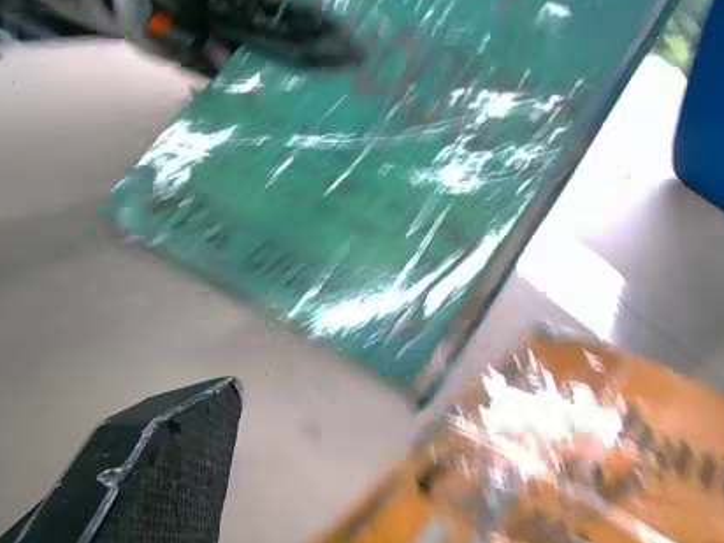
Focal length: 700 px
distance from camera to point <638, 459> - 24.6 cm
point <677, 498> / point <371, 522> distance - 10.8 cm
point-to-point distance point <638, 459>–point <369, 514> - 10.2 cm
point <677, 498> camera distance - 23.1 cm
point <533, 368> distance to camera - 28.9 cm
